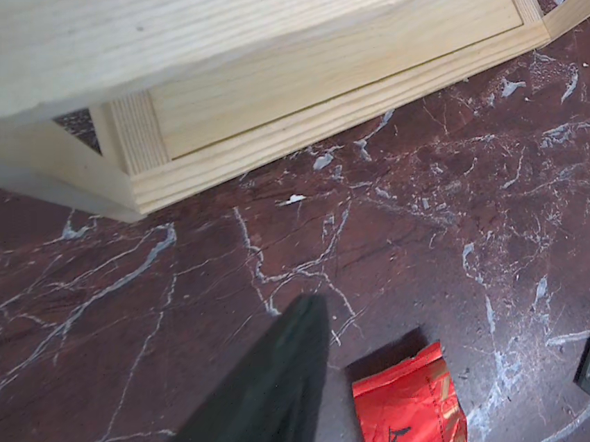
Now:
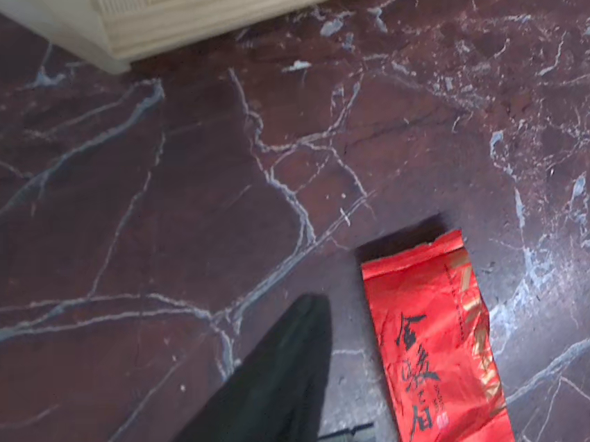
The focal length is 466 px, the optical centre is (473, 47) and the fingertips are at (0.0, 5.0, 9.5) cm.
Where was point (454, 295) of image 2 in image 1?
[435, 405]
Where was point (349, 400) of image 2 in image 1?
out of view
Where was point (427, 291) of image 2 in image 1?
[411, 404]
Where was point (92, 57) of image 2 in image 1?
[113, 213]
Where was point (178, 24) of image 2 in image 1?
[194, 174]
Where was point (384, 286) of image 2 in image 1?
[373, 402]
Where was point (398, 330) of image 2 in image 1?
out of view
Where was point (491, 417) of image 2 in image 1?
out of view
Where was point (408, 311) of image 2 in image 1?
[395, 425]
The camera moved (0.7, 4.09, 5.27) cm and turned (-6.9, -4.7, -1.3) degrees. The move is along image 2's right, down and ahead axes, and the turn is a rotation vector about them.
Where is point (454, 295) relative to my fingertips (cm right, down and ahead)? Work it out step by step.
Match in image 1: (435, 405)
Lens distortion: small, but non-square pixels can throw off triangulation
Depth: about 24.2 cm
Right of the camera: about -1.0 cm
Down from the camera: about 12.0 cm
From the fingertips = (right, down, depth) - fingertips = (-1.0, 12.0, 24.2) - (0.0, 5.0, 9.5) = (-1.0, 7.0, 14.7) cm
Is that point where the fingertips would close? no
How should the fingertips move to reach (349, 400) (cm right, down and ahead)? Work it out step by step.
Match in image 1: out of view, so can't triangulate
Depth: about 23.0 cm
Right of the camera: about -6.1 cm
Down from the camera: about 16.3 cm
From the fingertips = (right, down, depth) - fingertips = (-6.1, 16.3, 23.0) - (0.0, 5.0, 9.5) = (-6.1, 11.3, 13.5) cm
Is that point where the fingertips would close? no
